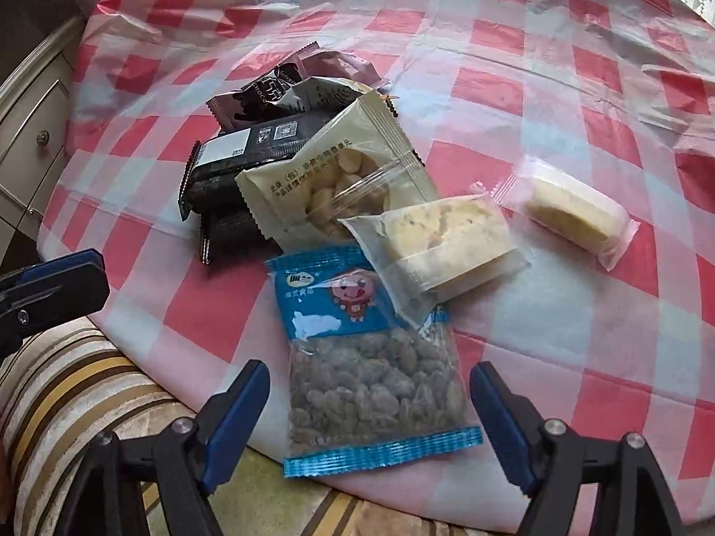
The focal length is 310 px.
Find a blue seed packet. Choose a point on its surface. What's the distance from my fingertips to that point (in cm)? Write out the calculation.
Where the fingertips would meet: at (373, 366), depth ≈ 12.9 cm
Blue seed packet: at (378, 391), depth ≈ 11.2 cm
Forward = object depth − fingertip depth = 11.2 − 12.9 = -1.7 cm
Right of the fingertips ≈ 0.2 cm
Down from the fingertips ≈ 0.5 cm
Straight-line distance = √(forward² + right² + down²) = √((-1.7)² + 0.2² + 0.5²) = 1.8 cm
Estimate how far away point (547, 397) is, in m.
0.120
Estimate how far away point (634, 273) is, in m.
0.134
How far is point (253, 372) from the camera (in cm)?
9.9
